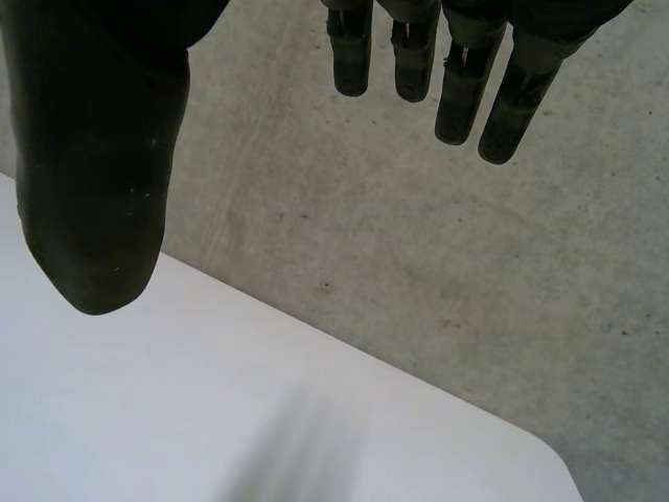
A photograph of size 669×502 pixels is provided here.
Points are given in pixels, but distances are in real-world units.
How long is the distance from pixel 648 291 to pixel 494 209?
0.798ft

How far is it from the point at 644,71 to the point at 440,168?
0.917 feet

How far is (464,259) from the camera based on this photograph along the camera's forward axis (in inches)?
24.75

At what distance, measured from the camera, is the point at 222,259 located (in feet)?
2.35

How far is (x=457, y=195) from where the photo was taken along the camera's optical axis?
611 millimetres

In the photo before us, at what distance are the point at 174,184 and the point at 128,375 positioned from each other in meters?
0.37

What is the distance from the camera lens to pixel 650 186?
55.3cm

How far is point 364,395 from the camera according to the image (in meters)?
0.57

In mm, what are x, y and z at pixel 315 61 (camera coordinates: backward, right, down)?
(-617, -24, -280)

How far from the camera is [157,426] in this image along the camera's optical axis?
393mm

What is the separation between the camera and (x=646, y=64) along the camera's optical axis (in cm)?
52.5

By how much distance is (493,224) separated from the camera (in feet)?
1.99

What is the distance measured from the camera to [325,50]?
61.1 cm

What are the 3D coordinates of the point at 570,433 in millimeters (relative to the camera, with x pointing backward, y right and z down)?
(-646, 379, 294)

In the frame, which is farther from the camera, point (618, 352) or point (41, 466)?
point (618, 352)

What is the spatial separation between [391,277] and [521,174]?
0.24 metres

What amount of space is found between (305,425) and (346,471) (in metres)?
0.07

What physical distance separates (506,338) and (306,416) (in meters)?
0.34

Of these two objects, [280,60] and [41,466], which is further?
[280,60]

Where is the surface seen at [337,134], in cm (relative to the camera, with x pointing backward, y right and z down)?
(-63.2, 1.0, -17.3)

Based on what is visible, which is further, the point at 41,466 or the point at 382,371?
the point at 382,371
